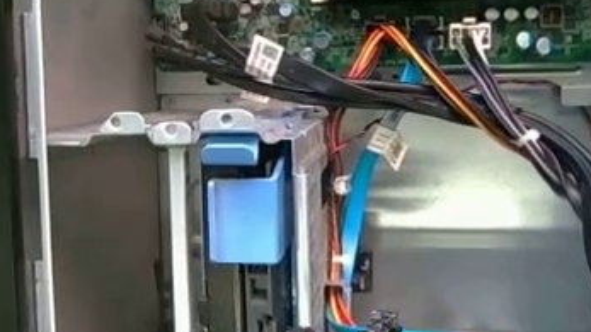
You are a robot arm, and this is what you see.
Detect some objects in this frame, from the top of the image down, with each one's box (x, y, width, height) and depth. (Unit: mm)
- blue plastic latch: [201, 135, 60, 32], 204 mm
- blue plastic latch: [206, 155, 85, 111], 207 mm

